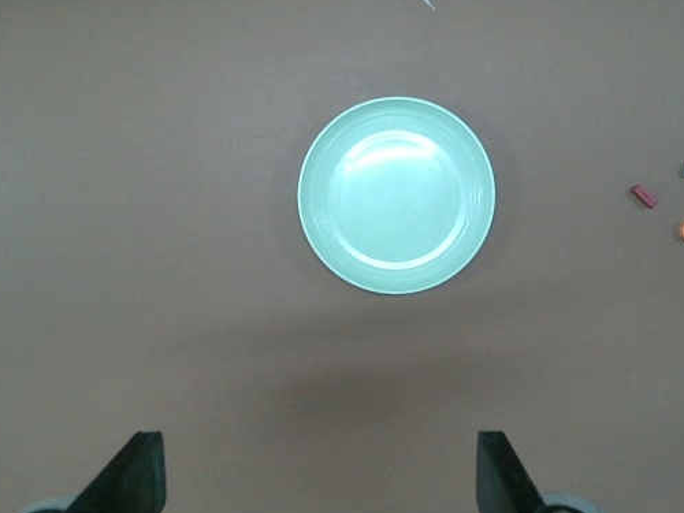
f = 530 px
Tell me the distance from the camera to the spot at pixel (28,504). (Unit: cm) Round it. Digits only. 60
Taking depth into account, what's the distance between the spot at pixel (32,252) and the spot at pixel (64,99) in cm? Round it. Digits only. 17
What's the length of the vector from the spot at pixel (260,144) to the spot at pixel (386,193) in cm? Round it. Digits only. 14
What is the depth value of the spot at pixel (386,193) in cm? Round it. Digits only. 55
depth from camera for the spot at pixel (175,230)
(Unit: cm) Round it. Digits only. 57
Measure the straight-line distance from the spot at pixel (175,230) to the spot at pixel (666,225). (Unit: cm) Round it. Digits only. 52
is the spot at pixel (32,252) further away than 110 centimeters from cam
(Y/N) N
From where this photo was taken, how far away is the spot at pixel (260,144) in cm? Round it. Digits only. 55
